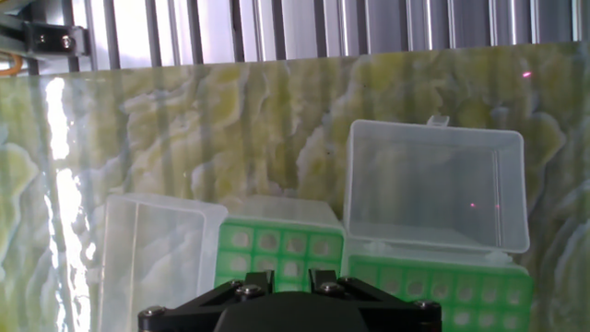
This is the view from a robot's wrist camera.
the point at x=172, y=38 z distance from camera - 0.401 m
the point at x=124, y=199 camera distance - 0.409 m
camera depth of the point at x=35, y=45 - 0.369 m
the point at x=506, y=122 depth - 0.404 m
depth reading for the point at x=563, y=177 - 0.408 m
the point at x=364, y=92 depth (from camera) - 0.401 m
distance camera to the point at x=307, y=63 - 0.399 m
